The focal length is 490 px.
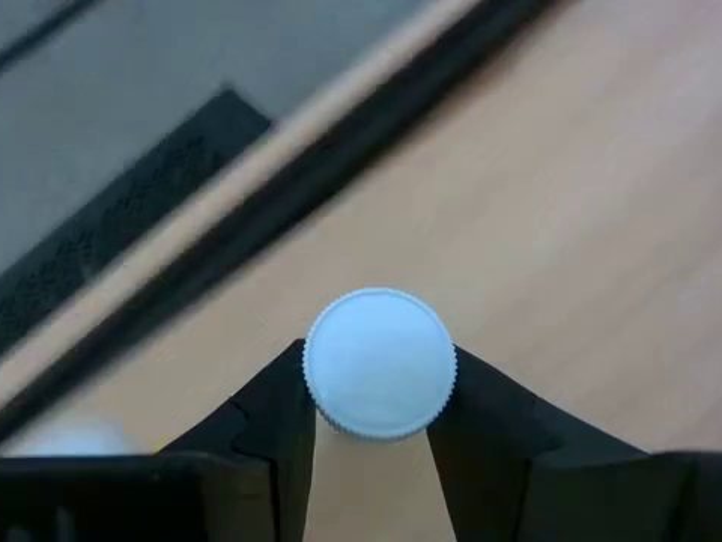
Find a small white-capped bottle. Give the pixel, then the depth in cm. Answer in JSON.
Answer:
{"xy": [379, 362], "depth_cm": 8.2}

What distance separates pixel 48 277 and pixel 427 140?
47.8cm

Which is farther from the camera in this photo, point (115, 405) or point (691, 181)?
point (691, 181)

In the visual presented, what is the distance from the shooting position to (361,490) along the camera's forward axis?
0.131 metres

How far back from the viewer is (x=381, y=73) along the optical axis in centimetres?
21.5

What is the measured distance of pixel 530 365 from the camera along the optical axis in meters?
0.143

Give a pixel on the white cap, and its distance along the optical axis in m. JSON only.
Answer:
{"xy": [379, 429], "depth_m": 0.078}

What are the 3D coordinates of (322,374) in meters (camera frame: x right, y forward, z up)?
(-0.007, 0.080, -0.017)

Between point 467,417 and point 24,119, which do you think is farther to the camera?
point 24,119

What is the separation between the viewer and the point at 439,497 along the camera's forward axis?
13.1 cm

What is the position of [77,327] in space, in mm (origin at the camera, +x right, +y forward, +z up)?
(-109, 177, -22)

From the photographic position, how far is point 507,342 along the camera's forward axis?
0.476 ft

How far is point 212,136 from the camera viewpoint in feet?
1.785

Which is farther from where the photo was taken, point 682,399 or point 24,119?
point 24,119

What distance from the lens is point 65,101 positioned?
4.080ft

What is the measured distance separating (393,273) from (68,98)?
143.3cm

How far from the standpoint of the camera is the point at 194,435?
0.206 ft

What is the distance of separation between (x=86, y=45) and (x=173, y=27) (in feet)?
0.831

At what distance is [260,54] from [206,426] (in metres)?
1.376
